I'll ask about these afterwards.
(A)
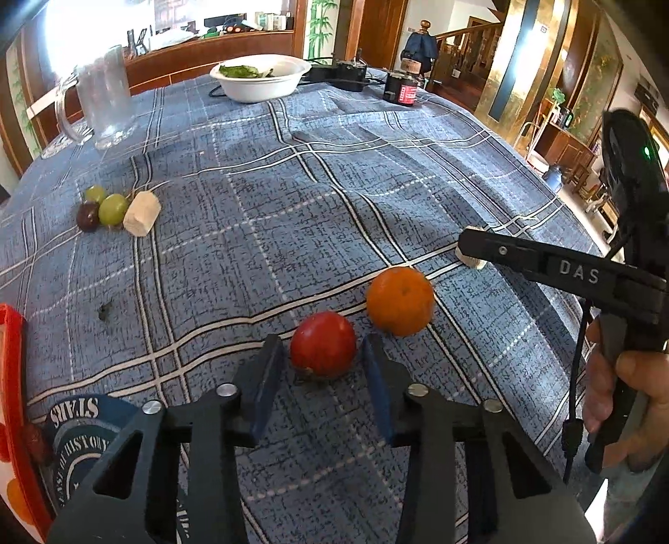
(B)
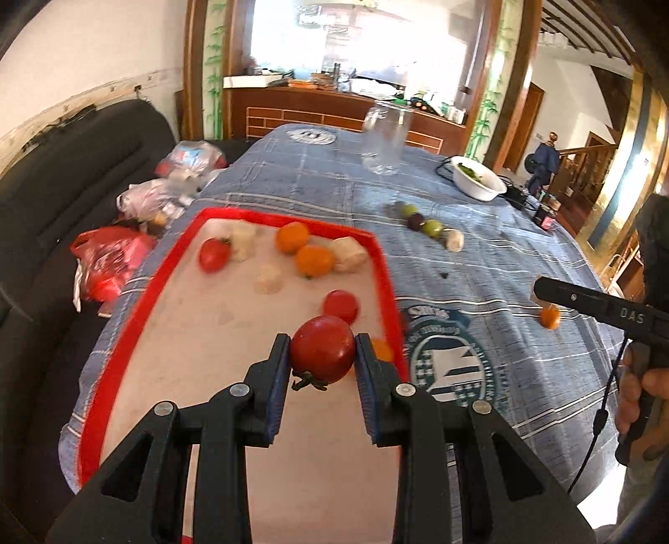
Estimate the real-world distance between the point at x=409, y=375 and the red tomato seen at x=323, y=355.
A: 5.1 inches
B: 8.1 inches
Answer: A
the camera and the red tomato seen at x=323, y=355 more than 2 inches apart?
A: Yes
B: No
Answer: A
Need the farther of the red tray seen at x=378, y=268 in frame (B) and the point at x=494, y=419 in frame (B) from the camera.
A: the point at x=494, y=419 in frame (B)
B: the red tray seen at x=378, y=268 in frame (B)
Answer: B
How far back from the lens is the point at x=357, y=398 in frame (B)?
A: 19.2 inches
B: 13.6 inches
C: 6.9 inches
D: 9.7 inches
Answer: C
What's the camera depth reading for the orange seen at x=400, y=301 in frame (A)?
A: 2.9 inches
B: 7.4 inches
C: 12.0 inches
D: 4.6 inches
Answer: D
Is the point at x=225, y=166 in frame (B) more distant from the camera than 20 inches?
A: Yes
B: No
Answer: A
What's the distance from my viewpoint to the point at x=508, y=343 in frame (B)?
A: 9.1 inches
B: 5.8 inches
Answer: A
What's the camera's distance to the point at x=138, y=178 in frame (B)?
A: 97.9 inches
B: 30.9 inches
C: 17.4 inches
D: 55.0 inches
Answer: B
